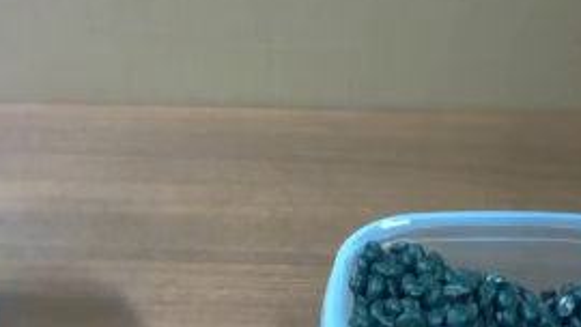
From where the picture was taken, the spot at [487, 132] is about 579 millimeters away.
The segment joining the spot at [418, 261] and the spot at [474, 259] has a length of 34 millimeters.
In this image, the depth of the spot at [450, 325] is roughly 290 millimeters.
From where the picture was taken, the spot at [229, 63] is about 633 millimeters away.
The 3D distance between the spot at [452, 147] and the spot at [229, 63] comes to 213 millimeters.
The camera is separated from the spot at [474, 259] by 334 millimeters.
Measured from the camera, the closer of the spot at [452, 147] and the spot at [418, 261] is the spot at [418, 261].
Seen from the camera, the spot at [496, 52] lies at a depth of 593 millimeters.
